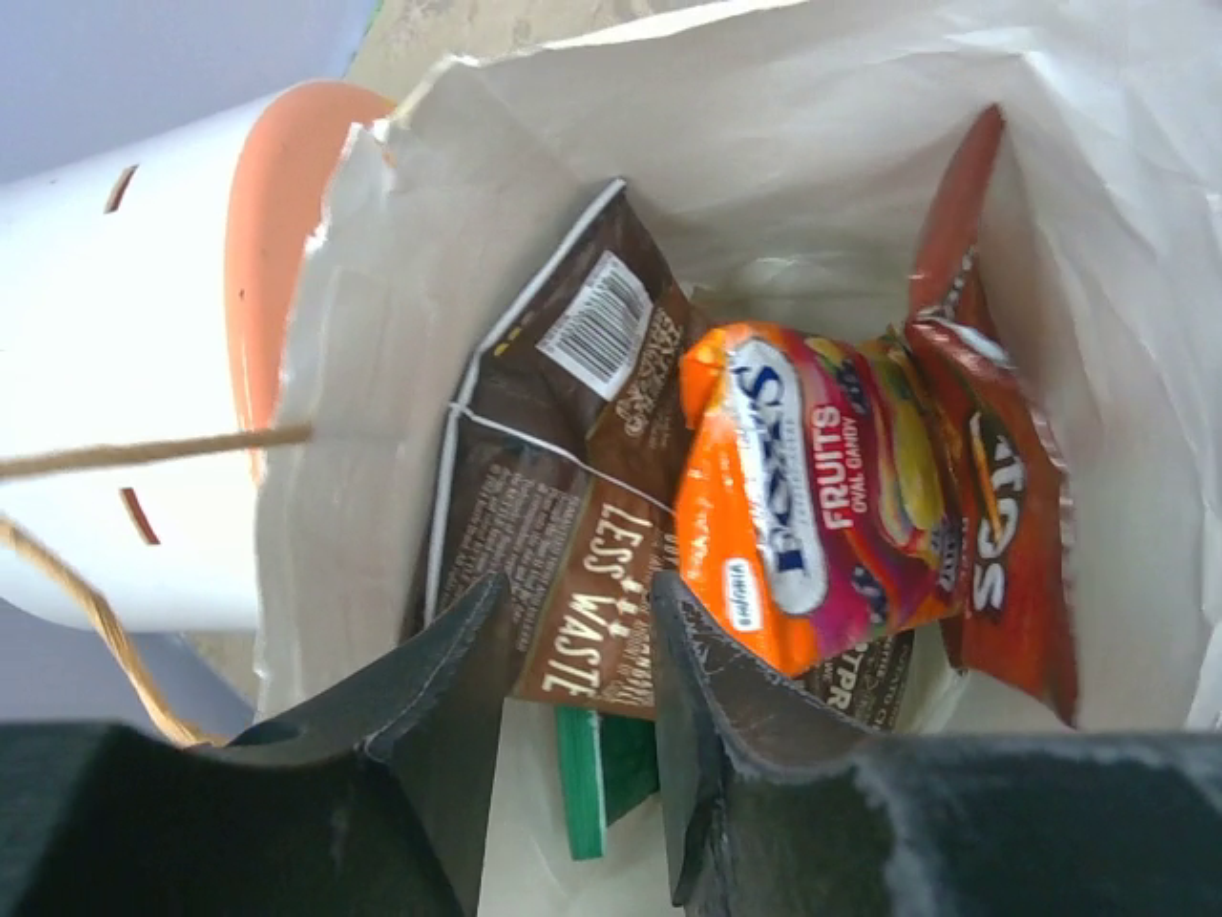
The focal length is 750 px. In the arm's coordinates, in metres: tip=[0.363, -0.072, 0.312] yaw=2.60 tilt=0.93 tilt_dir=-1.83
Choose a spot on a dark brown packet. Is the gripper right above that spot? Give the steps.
Dark brown packet: at (556, 518)
Going straight down, the gripper lands at: (699, 555)
Gap right in the picture ~ -0.043 m
Gap up in the picture ~ 0.011 m
Picture right, in the arm's axes = (cos(yaw), sin(yaw)) = (cos(2.60), sin(2.60)) = (-0.857, 0.516)
Picture up, in the arm's axes = (-sin(yaw), cos(yaw)) = (-0.516, -0.857)
Move = gap right * picture right + gap up * picture up = -0.043 * (-0.857, 0.516) + 0.011 * (-0.516, -0.857) = (0.031, -0.032) m
Target = tip + move = (0.363, -0.072) + (0.031, -0.032) = (0.394, -0.104) m
Length of the move = sqrt(0.031**2 + (-0.032)**2) = 0.045 m
Lined up (within 0.02 m)? 0.045 >= 0.02, so no
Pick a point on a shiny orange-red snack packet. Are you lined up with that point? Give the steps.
Shiny orange-red snack packet: at (821, 505)
Going straight down, the gripper lands at: (699, 555)
Gap right in the picture ~ 0.037 m
Gap up in the picture ~ 0.016 m
Picture right, in the arm's axes = (cos(yaw), sin(yaw)) = (cos(2.60), sin(2.60)) = (-0.857, 0.516)
Picture up, in the arm's axes = (-sin(yaw), cos(yaw)) = (-0.516, -0.857)
Move = gap right * picture right + gap up * picture up = 0.037 * (-0.857, 0.516) + 0.016 * (-0.516, -0.857) = (-0.040, 0.005) m
Target = tip + move = (0.363, -0.072) + (-0.040, 0.005) = (0.323, -0.067) m
Length of the move = sqrt((-0.040)**2 + 0.005**2) = 0.040 m
Lined up (within 0.02 m)? 0.040 >= 0.02, so no
